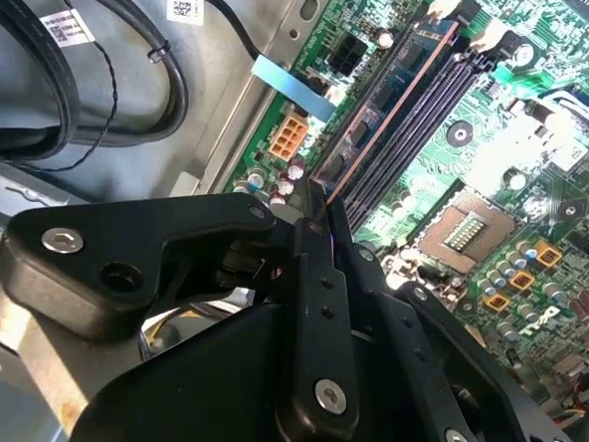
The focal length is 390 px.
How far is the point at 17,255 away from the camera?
0.06 m

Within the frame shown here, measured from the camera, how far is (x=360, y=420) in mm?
69

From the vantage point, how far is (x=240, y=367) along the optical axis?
0.07 meters

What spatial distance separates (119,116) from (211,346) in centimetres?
15.7

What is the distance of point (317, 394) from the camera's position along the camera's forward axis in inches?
2.45

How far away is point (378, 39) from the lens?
5.93 inches

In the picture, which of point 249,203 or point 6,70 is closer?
point 249,203

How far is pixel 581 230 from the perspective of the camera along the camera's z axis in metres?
0.20

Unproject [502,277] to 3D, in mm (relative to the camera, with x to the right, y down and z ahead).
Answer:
(115, 31, 213)

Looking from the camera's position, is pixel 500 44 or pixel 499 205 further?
pixel 499 205

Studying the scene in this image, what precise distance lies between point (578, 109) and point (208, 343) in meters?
0.17

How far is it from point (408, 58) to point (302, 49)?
0.04 m

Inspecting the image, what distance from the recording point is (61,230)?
2.82 inches

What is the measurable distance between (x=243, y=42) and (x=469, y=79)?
0.09 meters

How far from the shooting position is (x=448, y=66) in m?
0.16

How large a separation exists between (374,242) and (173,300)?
0.432 ft

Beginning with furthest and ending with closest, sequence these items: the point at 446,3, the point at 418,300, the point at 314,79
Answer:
the point at 314,79 → the point at 446,3 → the point at 418,300

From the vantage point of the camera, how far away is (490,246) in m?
0.20

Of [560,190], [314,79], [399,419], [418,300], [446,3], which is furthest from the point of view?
[560,190]

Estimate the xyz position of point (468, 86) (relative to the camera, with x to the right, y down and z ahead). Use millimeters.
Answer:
(72, -56, 161)

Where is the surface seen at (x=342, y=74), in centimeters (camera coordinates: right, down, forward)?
(2.0, -6.0, 16.0)

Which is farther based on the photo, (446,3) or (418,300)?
(446,3)

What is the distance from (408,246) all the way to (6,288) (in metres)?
0.18
